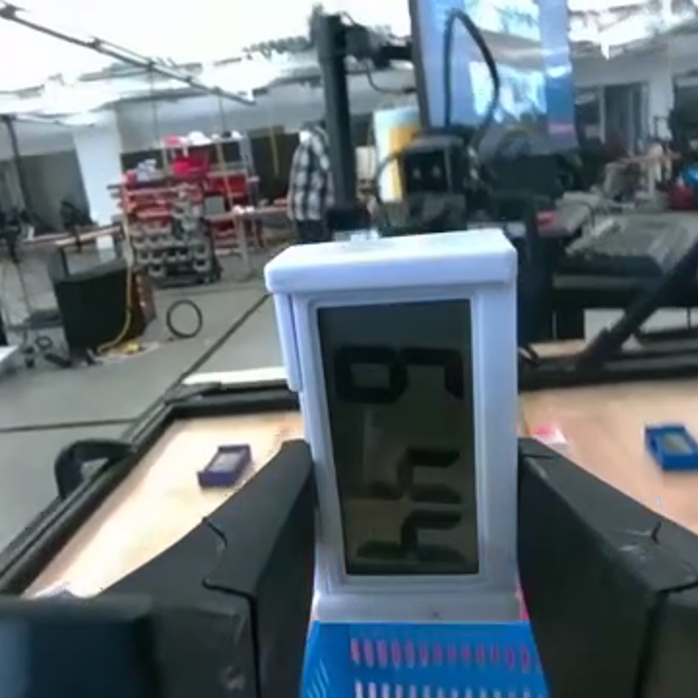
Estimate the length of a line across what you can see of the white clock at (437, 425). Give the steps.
Physical size ≈ 3.2 cm
Edge pixels: (306, 426), (515, 425)
Size in pixels = sqrt((515 - 306)^2 + (426 - 425)^2) = 209 px
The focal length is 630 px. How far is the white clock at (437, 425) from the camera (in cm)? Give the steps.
Depth = focal length * physical size / size in pixels = 630 * 3.2 / 209 = 9.6 cm
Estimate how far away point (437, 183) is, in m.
0.551
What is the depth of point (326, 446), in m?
0.099
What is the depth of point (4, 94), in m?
4.654
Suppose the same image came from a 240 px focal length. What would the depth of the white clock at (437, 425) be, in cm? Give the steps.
Depth = focal length * physical size / size in pixels = 240 * 3.2 / 209 = 3.7 cm
